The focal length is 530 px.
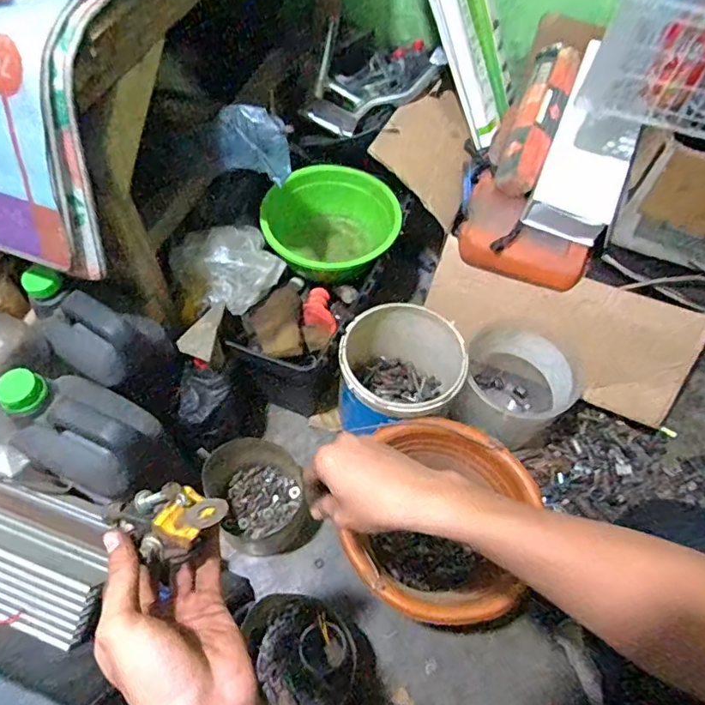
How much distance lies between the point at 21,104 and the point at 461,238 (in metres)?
0.638

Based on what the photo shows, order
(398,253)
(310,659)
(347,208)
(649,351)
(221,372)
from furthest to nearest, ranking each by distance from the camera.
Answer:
(398,253)
(347,208)
(649,351)
(221,372)
(310,659)

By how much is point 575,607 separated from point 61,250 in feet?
1.898

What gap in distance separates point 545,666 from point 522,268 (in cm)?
56.6

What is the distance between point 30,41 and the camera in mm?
442

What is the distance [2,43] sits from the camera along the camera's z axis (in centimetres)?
44.5

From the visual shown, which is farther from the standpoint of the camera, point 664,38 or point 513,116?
point 513,116

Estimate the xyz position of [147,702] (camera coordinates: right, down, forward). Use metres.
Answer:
(-0.105, 0.180, 0.253)

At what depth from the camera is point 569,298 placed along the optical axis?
0.848 metres

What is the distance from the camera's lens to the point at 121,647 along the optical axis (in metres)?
0.261

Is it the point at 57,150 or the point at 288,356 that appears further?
the point at 288,356

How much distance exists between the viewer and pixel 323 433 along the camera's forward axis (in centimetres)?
87.5

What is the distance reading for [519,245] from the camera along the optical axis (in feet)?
2.805

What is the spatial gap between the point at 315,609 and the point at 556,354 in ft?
1.651

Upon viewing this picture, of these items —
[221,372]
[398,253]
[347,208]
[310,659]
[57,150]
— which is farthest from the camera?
[398,253]

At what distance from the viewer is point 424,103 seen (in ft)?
3.058

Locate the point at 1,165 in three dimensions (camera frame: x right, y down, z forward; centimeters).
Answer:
(-35.0, -18.5, 50.8)

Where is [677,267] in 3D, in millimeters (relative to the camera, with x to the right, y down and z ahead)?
(483, -125, 835)

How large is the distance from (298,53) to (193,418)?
609 millimetres

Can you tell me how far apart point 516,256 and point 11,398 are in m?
0.730

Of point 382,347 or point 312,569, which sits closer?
point 312,569

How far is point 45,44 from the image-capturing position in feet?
1.448

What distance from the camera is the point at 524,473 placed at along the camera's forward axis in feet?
2.273
